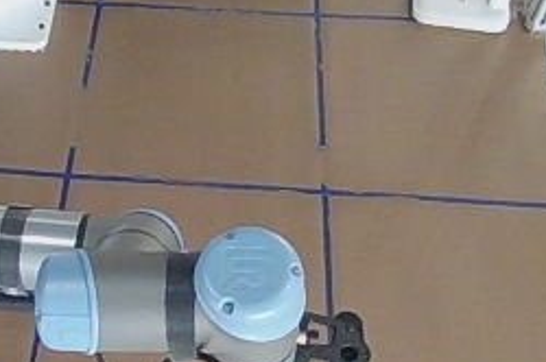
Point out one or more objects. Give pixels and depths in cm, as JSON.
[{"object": "white desk lamp", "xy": [444, 1], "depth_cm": 145.2}]
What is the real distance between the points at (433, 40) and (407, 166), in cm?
30.2
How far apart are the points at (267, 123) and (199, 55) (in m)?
0.19
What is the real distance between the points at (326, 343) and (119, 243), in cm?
19.6
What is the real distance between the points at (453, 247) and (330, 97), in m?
0.33
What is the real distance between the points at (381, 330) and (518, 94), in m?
0.53
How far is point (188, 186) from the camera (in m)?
1.24
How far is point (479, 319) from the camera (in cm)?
111.6
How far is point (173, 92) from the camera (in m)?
1.36
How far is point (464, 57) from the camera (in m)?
1.40
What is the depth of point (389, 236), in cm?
119.3
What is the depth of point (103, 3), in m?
1.49
